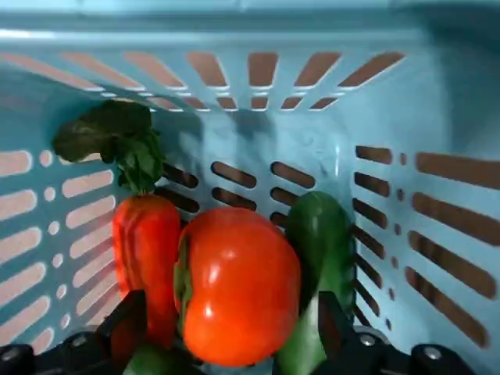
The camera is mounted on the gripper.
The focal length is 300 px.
Operator: Which would be the incorrect pick if the instruction was 'take the one on the left in this view', the carrot seen at <146, 262> or the green vegetable seen at <319, 274>?
[A] the green vegetable
[B] the carrot
Robot: [A]
Operator: Turn the picture a quarter turn clockwise: would the green vegetable seen at <319, 274> be below or above the carrot seen at <146, 262>?
[A] above
[B] below
Robot: [B]
